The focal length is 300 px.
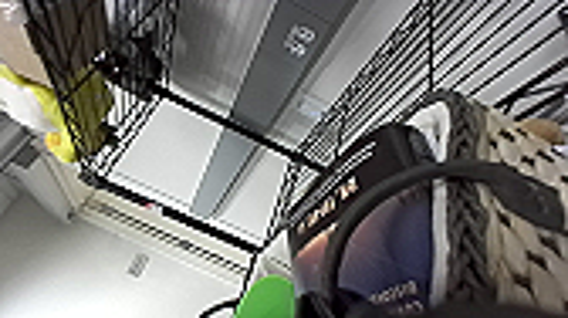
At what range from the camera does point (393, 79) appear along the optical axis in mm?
670

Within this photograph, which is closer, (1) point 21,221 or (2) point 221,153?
(2) point 221,153

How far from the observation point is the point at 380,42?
0.628 meters

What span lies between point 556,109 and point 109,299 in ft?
10.378

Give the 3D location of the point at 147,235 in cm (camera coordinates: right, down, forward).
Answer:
(-123.9, 70.8, 283.8)

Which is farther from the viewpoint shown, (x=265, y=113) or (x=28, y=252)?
(x=28, y=252)

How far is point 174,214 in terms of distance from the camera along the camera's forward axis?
29.67 inches

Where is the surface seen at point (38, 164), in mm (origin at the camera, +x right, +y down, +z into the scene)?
(-1453, 15, 1799)

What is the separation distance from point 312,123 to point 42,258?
2.933 m

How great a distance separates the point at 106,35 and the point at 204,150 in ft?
2.351

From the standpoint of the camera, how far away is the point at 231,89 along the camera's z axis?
88.9 cm

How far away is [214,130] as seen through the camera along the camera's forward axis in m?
1.070

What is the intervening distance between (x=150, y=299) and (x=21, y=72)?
2.778 meters

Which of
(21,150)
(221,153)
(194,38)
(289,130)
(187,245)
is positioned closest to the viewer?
(194,38)

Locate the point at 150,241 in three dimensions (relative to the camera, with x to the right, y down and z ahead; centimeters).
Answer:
(-120.7, 77.4, 283.9)

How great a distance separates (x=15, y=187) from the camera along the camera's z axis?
2670mm

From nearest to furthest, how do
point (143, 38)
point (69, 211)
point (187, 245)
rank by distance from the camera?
point (143, 38)
point (69, 211)
point (187, 245)

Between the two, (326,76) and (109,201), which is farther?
(109,201)

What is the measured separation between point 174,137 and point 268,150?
0.405m

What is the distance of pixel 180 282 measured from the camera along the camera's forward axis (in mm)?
2863

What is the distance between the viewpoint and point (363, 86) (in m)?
0.686

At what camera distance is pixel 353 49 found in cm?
65.9

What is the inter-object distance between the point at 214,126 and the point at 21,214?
8.925 feet
